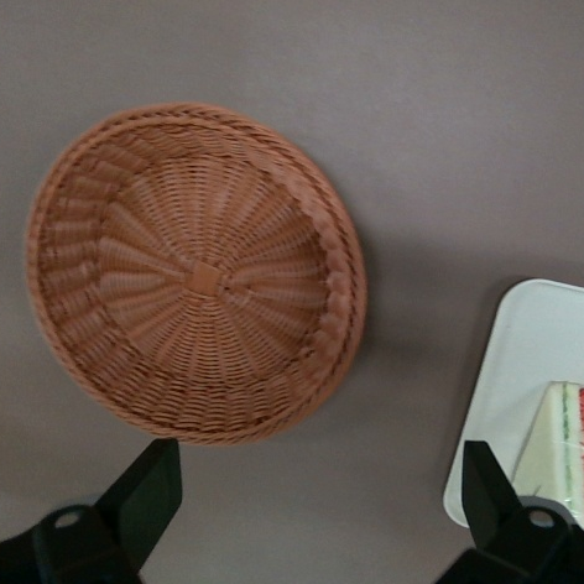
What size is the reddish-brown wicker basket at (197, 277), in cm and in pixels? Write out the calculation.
True size ≈ 28.9 cm
Edges: (70, 147), (323, 400)
Size in pixels = √((323 - 70)² + (400 - 147)²) = 358 px
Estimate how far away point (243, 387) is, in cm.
46.2
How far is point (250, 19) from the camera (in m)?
0.396
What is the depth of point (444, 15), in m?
0.385
